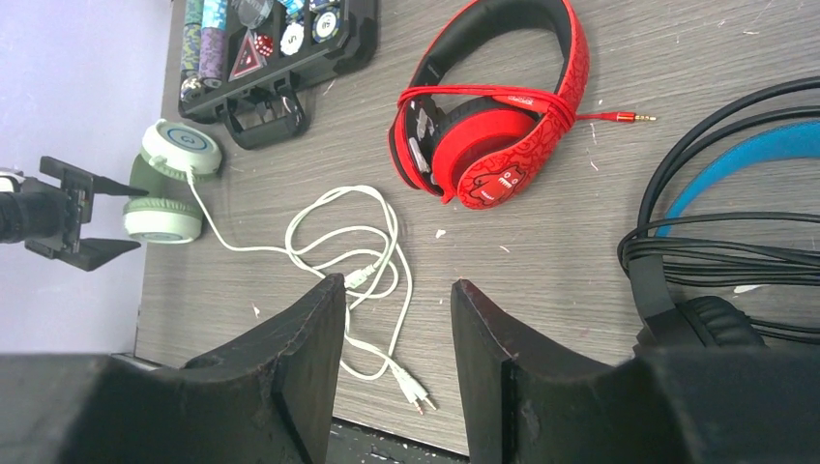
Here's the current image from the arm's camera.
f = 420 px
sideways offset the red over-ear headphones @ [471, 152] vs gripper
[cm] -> Measured left/right from the fingertips, the red over-ear headphones @ [471, 152] sits 5.1 centimeters right.
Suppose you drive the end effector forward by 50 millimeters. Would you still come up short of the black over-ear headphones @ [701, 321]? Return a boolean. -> false
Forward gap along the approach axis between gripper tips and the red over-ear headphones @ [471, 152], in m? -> The fingertips would come level with the red over-ear headphones @ [471, 152] after a forward move of 0.156 meters.
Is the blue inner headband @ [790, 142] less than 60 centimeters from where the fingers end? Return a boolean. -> true
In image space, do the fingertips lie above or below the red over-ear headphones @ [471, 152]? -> In the photo, the fingertips are below the red over-ear headphones @ [471, 152].
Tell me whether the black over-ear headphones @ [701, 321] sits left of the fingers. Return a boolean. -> false
